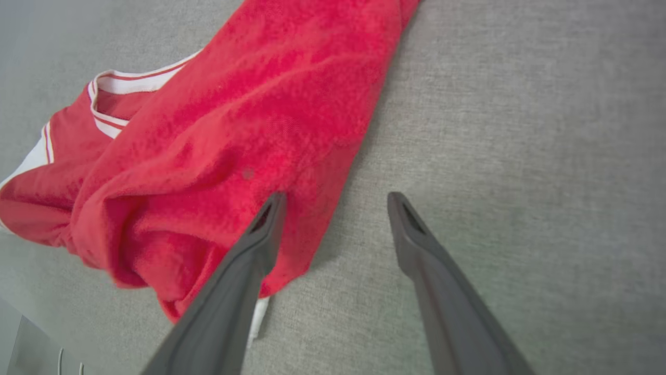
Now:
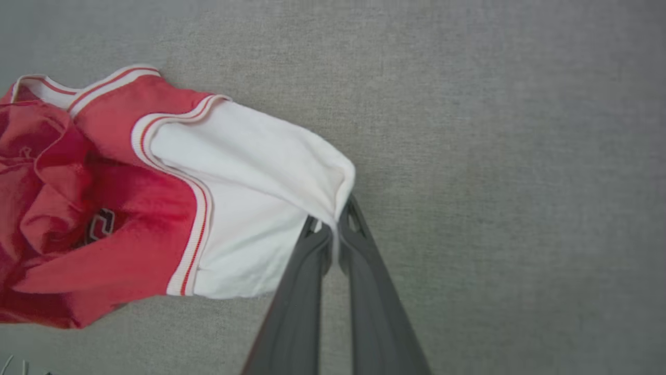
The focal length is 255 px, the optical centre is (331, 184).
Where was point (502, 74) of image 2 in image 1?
out of view
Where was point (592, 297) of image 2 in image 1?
out of view
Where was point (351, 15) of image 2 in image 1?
[546, 31]
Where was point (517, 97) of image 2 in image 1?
out of view
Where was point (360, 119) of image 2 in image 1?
[566, 183]
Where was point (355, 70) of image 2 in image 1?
[556, 110]
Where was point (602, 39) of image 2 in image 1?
out of view
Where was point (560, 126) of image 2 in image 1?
out of view
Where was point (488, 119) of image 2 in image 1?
out of view
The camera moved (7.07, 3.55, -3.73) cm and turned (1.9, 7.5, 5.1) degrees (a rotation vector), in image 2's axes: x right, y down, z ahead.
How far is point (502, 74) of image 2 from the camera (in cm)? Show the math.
In image 1: out of view, so can't triangulate
Depth ≈ 15.0 cm
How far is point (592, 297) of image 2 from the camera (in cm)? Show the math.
In image 1: out of view, so can't triangulate
Depth ≈ 12.5 cm
